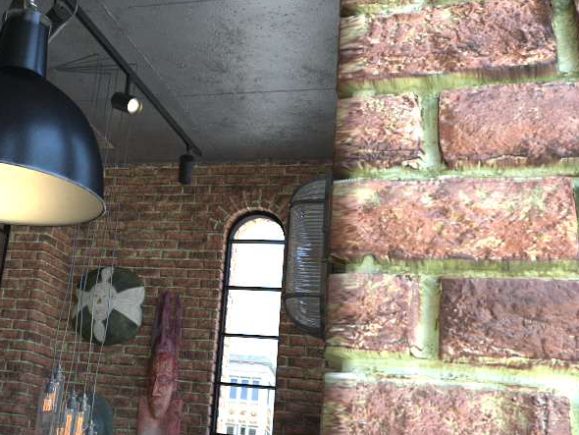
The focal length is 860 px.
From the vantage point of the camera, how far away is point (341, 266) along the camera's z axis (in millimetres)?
646

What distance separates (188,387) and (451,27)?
509cm

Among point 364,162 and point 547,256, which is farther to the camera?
point 364,162

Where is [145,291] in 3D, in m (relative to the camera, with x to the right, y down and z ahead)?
(-0.94, 0.49, 5.71)

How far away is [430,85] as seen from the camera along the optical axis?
639mm

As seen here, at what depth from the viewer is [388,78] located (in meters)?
0.64

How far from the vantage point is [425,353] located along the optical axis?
1.93ft

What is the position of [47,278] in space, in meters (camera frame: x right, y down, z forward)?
(-1.61, 0.42, 5.66)

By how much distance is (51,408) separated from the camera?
154 inches

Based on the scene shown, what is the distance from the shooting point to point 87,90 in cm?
491

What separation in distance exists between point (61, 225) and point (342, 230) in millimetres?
1690

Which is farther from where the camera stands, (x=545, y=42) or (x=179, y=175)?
(x=179, y=175)

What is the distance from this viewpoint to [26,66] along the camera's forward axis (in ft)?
6.54

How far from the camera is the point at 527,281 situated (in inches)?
22.7

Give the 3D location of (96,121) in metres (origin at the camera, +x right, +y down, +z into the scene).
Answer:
(-1.21, -0.61, 5.36)

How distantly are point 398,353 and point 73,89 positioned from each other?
460 centimetres

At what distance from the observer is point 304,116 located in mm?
5121

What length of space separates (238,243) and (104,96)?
146 centimetres

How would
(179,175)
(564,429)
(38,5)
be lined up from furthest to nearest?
(179,175), (38,5), (564,429)

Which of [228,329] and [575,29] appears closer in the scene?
[575,29]

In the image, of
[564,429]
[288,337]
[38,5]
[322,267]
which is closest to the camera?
[564,429]

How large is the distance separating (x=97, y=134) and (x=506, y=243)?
15.8 feet

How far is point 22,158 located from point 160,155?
4179mm
